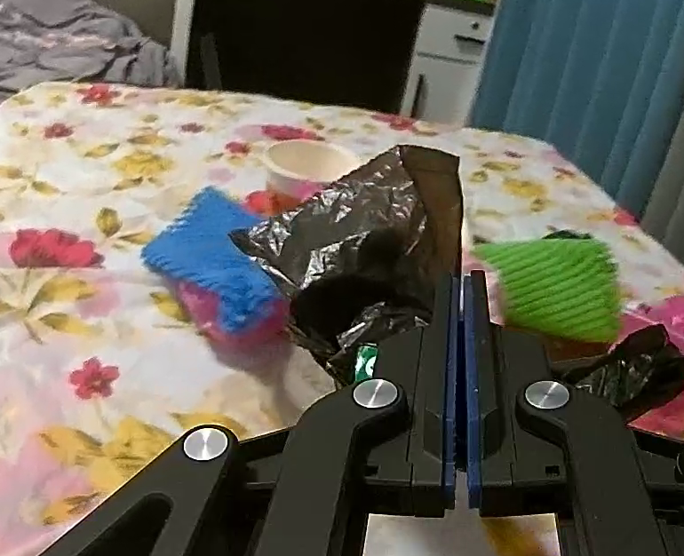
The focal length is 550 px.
Point 195,59 has a depth from the camera of 151.7 centimeters.
A straight line from point 120,208 to point 59,256 would be 8.7 centimeters long.
The camera depth at point 289,51 is 168.5 centimeters.
